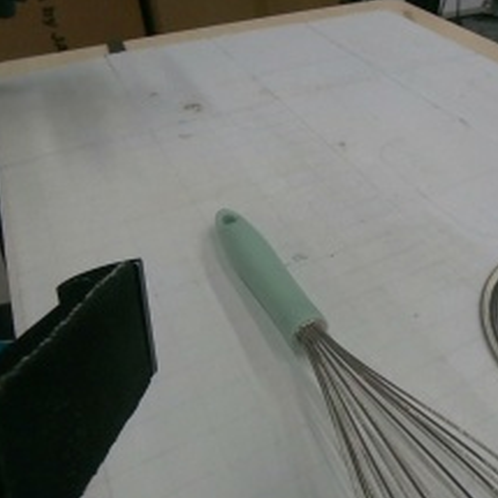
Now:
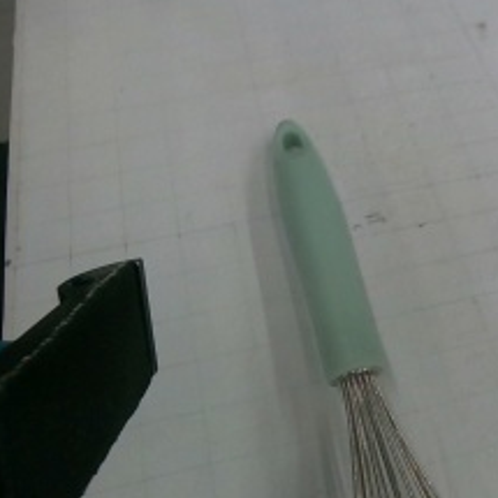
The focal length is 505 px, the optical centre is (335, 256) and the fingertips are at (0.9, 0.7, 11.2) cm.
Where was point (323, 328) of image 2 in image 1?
[276, 311]
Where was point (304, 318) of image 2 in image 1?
[263, 321]
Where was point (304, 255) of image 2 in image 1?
[254, 275]
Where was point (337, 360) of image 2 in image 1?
[290, 323]
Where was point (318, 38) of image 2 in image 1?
[232, 167]
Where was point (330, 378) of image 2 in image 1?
[289, 339]
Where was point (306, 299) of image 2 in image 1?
[261, 302]
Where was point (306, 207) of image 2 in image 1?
[249, 248]
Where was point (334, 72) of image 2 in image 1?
[248, 184]
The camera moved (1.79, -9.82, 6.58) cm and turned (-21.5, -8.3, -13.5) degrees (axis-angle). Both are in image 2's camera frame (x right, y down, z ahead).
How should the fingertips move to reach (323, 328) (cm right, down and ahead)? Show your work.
Same point in image 1: (276, 311)
Lens distortion: small
Without the rotation = (276, 311) rotated by (21.5, 8.3, 13.5) degrees = (360, 113)
Shift in y = 113 - 328 = -215 px
Pixels from centre = 113 - 256 = -143 px
Depth = (focal length · move down - pixels from centre · move ahead) / shift = (505 · (-9.82) - (-143) · 6.58) / (-215) = (-4959.1 - (-940.94)) / (-215) = -4018.16 / (-215) = 18.7 cm
Right of the camera = (x - centre x) · depth / focal length = (323 - 335) · 18.7 / 505 = -0.4 cm
Down from the camera = (y - centre y) · depth / focal length = (328 - 256) · 18.7 / 505 = 2.7 cm
Offset = (right, down, depth) - fingertips = (-0.4, 2.7, 18.7) - (0.9, 0.7, 11.2) = (-1.3, 2.0, 7.5) cm
Is that point where the fingertips would close? no
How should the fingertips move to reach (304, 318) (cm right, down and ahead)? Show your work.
Same point in image 1: (263, 321)
Lens distortion: small
Without the rotation = (263, 321) rotated by (21.5, 8.3, 13.5) degrees = (345, 120)
Shift in y = 120 - 318 = -198 px
Pixels from centre = 120 - 256 = -136 px
Depth = (focal length · move down - pixels from centre · move ahead) / shift = (505 · (-9.82) - (-136) · 6.58) / (-198) = (-4959.1 - (-894.88)) / (-198) = -4064.22 / (-198) = 20.5 cm
Right of the camera = (x - centre x) · depth / focal length = (304 - 335) · 20.5 / 505 = -1.3 cm
Down from the camera = (y - centre y) · depth / focal length = (318 - 256) · 20.5 / 505 = 2.5 cm
Offset = (right, down, depth) - fingertips = (-1.3, 2.5, 20.5) - (0.9, 0.7, 11.2) = (-2.2, 1.8, 9.3) cm
Is that point where the fingertips would close? no
